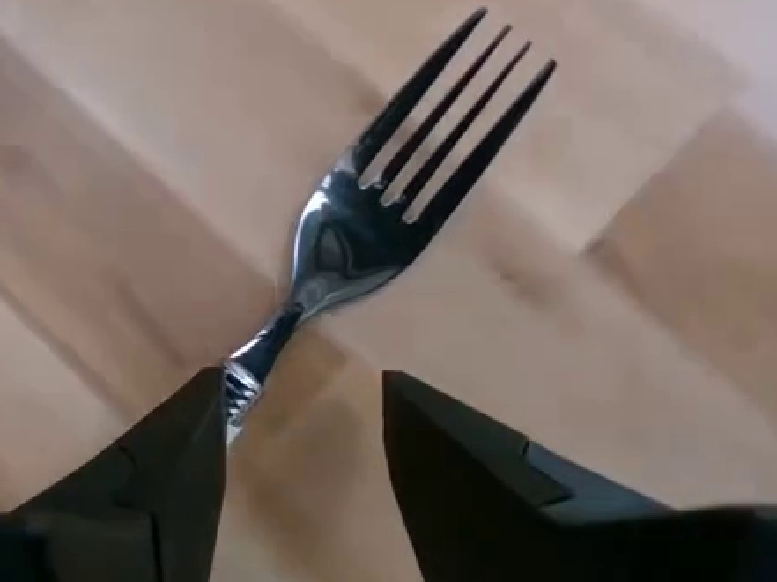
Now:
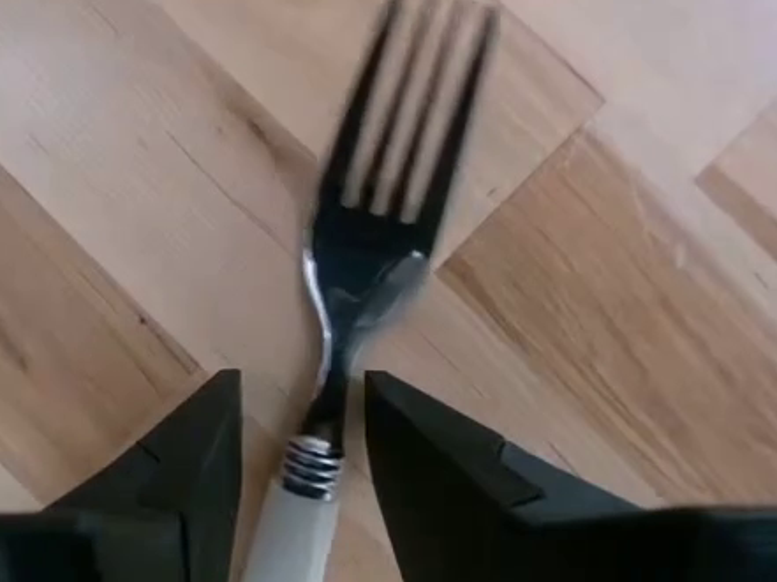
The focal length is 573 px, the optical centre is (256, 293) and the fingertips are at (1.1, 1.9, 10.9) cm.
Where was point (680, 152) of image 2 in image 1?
out of view
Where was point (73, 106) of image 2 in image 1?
[208, 101]
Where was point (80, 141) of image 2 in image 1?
[215, 134]
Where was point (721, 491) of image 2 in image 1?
out of view
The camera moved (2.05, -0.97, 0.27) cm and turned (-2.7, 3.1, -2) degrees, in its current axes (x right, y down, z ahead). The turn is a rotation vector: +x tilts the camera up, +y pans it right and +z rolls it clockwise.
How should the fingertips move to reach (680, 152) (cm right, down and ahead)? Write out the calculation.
Same point in image 1: out of view, so can't triangulate
Depth by eye ≈ 10.3 cm
Right of the camera = (x − centre x) × depth / focal length = (680 − 256) × 10.3 / 573 = 7.6 cm
Down from the camera = (y − centre y) × depth / focal length = (152 − 293) × 10.3 / 573 = -2.5 cm
Offset = (right, down, depth) − fingertips = (7.6, -2.5, 10.3) − (1.1, 1.9, 10.9) = (6.5, -4.4, -0.6) cm
Is that point where the fingertips would close? no
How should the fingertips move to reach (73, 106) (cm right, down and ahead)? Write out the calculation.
Same point in image 1: (208, 101)
Lens distortion: small
Without the rotation = (208, 101) rotated by (2.7, -3.1, 2) degrees = (183, 67)
Disparity in x = 183 − 73 = 110 px
Pixels from centre = 183 − 256 = -73 px
Depth = (focal length × move right − pixels from centre × move ahead) / disparity = (573 × 2.05 − (-73) × 0.27) / 110 = (1174.65 − (-19.71)) / 110 = 1194.36 / 110 = 10.9 cm
Right of the camera = (x − centre x) × depth / focal length = (73 − 256) × 10.9 / 573 = -3.5 cm
Down from the camera = (y − centre y) × depth / focal length = (106 − 293) × 10.9 / 573 = -3.6 cm
Offset = (right, down, depth) − fingertips = (-3.5, -3.6, 10.9) − (1.1, 1.9, 10.9) = (-4.6, -5.5, 0.0) cm
Is that point where the fingertips would close? no
